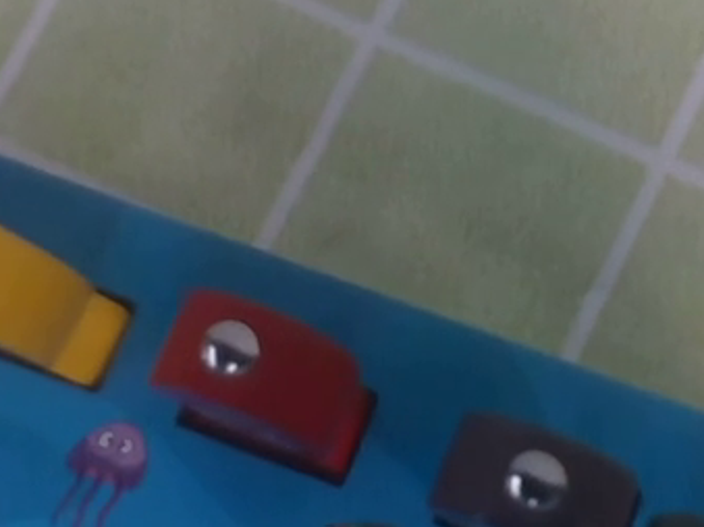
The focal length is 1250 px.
* **estimated 3D distance, the point at column 181, row 92 to the point at column 335, row 438:** 0.075 metres.
* **depth excess of the point at column 13, row 386 over the point at column 584, row 484:** 0.040 metres.
* **nearest pick (the point at column 578, row 250, the point at column 335, row 438):** The point at column 335, row 438.
* **est. distance the point at column 339, row 196 to the point at column 561, row 90:** 0.039 metres.
* **camera-to-point at column 181, row 92 distance:** 0.206 metres.
* **the point at column 561, row 90 observed depth:** 0.197 metres.
* **depth to the point at column 339, row 196:** 0.197 metres.
